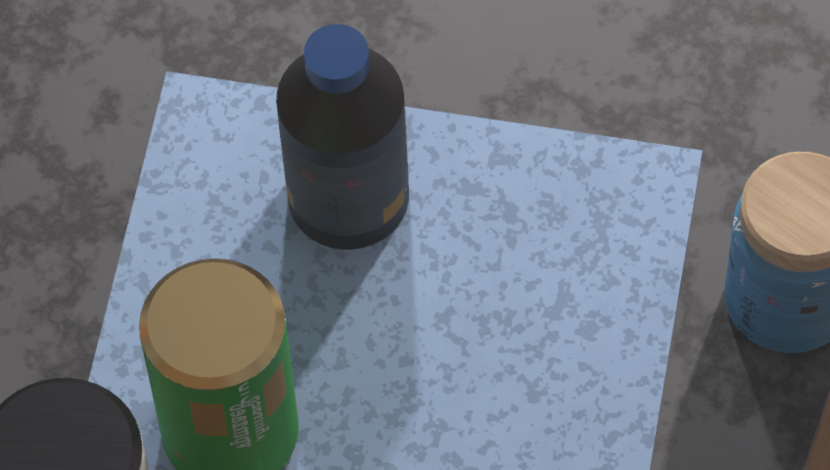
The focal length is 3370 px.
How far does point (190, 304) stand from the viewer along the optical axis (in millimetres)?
1520

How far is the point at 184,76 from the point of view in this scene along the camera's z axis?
67.65 inches

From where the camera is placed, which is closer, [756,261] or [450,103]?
[756,261]

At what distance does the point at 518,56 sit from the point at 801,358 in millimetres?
219

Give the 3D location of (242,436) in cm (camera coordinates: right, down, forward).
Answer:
(-8.0, 9.3, 155.3)

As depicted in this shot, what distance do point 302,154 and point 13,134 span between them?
0.186 m

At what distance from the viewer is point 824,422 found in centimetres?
235.6

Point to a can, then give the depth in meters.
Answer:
(219, 367), 1.505 meters

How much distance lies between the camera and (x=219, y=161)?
1695 millimetres

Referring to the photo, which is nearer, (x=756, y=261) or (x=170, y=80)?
(x=756, y=261)

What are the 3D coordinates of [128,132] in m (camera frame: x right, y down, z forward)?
(-0.145, -0.052, 1.704)

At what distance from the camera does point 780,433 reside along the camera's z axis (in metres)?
1.618

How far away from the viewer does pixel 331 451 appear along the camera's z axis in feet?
5.309

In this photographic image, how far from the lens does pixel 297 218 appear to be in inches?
65.69

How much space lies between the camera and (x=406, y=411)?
162.7 cm

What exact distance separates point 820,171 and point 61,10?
0.417 m

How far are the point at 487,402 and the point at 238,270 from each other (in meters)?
0.166

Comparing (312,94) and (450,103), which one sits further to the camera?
(450,103)
